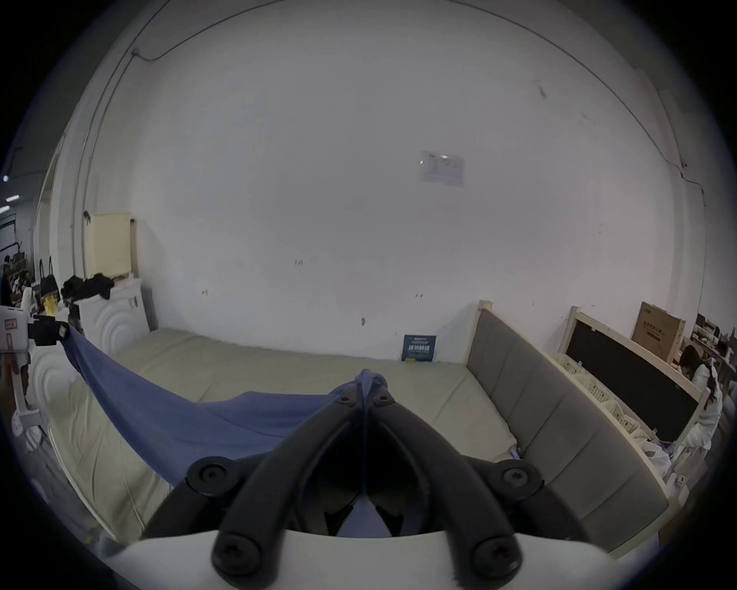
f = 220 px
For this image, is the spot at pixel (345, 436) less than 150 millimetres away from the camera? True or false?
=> true
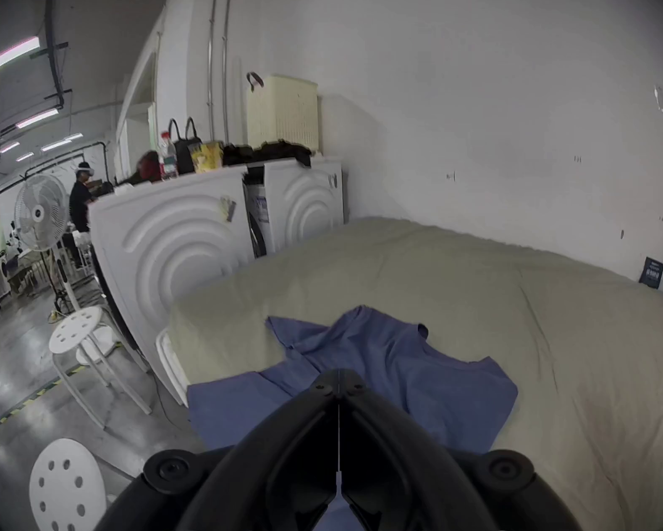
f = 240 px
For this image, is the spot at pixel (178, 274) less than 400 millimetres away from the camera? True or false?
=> false
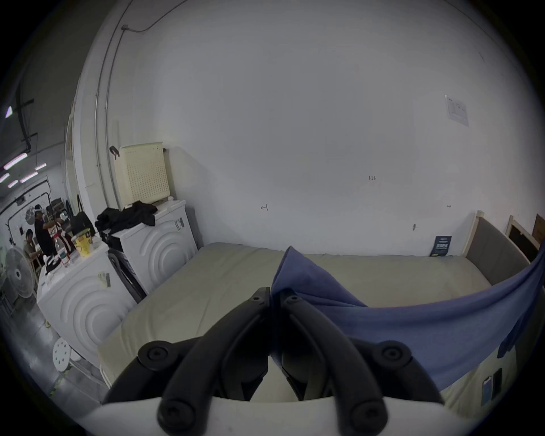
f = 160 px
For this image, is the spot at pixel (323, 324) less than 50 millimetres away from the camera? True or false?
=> false
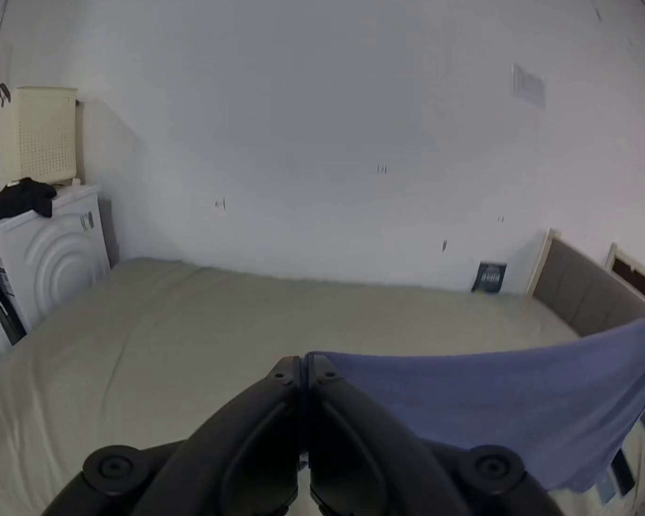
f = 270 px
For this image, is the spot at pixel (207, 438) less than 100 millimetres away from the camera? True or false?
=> true
